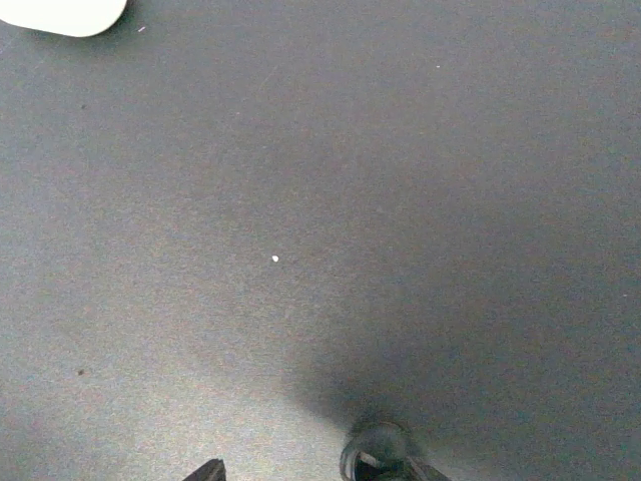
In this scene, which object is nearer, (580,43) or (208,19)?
(580,43)

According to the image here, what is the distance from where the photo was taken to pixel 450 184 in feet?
0.49

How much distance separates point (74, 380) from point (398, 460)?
116 mm

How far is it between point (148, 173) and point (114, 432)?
9.5 centimetres

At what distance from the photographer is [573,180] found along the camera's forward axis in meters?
0.15

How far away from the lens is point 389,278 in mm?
146

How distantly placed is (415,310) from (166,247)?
0.09m

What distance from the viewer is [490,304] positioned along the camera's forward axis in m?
0.14

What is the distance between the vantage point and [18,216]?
17.0cm

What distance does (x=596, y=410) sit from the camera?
13.0 cm

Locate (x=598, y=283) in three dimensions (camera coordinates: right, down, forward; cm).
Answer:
(8.7, 1.3, 13.8)

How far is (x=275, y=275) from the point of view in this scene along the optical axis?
0.497 ft

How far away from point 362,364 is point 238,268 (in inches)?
2.11

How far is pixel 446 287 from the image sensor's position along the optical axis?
0.14 m

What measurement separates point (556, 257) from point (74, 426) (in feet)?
0.57

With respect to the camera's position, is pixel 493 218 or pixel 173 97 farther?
pixel 173 97

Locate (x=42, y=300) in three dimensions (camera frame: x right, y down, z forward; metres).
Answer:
(-0.106, 0.023, 0.161)

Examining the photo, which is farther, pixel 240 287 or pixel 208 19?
pixel 208 19

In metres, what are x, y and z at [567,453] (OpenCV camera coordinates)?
(0.072, 0.062, 0.129)

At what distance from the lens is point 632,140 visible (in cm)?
14.6

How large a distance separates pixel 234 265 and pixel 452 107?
0.314ft
